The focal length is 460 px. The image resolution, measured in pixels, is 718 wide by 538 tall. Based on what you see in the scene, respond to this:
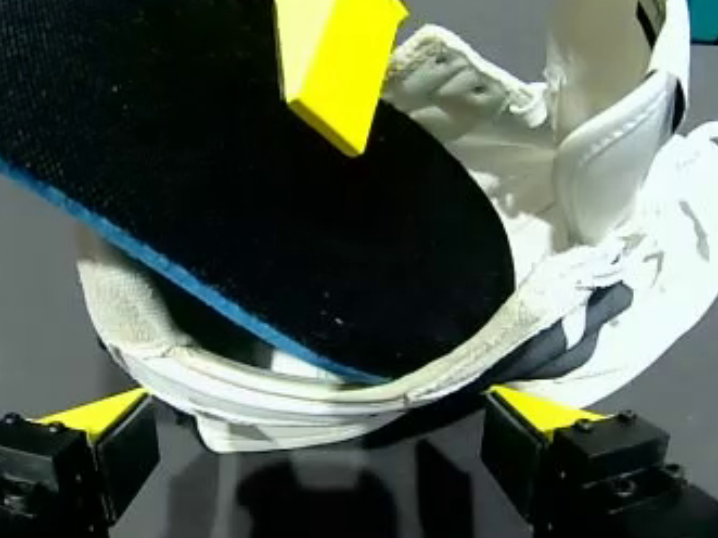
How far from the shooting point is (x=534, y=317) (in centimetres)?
10.2

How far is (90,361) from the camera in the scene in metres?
0.20

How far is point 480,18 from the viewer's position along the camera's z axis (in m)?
0.32

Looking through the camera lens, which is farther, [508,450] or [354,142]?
[508,450]

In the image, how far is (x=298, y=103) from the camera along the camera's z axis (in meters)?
0.07

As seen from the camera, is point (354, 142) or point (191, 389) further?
point (191, 389)

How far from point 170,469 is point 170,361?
0.10 metres

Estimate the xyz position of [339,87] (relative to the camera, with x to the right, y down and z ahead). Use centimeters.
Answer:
(-0.3, -3.3, 7.9)

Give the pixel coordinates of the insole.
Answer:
(118,103)

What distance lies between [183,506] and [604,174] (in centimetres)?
19.6

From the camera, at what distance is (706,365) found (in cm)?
19.0

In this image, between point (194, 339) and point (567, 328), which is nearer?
point (194, 339)

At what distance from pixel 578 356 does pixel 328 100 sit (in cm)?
13.2

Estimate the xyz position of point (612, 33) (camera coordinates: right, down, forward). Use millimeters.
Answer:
(72, -62, 101)

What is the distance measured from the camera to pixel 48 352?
0.20 meters

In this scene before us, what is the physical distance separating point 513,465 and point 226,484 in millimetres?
129

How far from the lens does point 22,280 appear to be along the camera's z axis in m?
0.22

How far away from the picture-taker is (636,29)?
0.09 m
